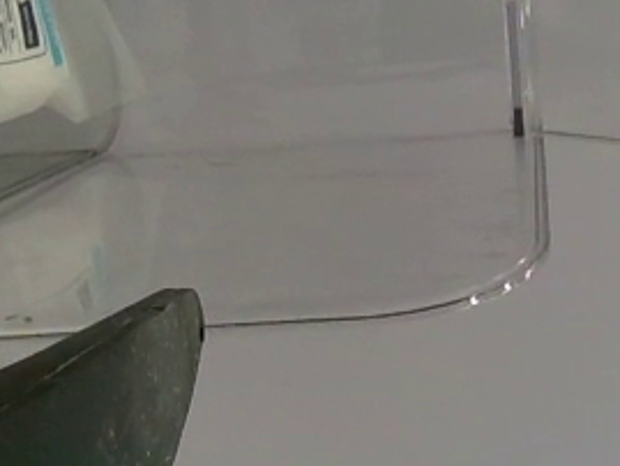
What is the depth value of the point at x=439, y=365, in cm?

Its depth is about 53 cm.

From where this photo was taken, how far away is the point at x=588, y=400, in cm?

That's 50 cm.

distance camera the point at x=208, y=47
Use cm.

The depth is 34 cm.

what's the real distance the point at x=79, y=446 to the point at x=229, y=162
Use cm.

My estimate is 23 cm.

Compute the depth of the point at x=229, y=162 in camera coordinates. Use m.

Estimated at 0.34 m.

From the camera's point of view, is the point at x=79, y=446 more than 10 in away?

no

